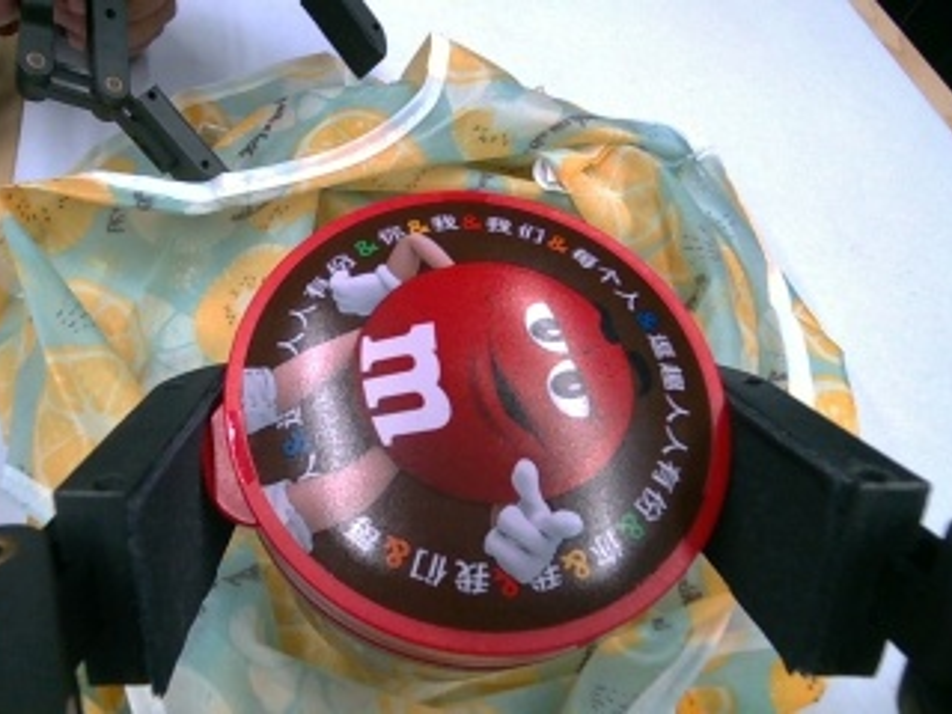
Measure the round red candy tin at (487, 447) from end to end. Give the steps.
True span ≈ 6.4 cm
Endpoints: (343, 222), (605, 630)
Span in the image = √((605 − 343)² + (630 − 222)²) = 485 px
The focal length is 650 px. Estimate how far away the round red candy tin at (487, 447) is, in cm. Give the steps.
Distance = focal length × true span ÷ span in the image = 650 × 6.4 ÷ 485 = 8.6 cm
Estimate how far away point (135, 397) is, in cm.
18.4
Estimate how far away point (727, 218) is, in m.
0.241
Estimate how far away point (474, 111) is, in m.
0.230
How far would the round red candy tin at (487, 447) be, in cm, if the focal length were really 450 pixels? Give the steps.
Distance = focal length × true span ÷ span in the image = 450 × 6.4 ÷ 485 = 5.9 cm
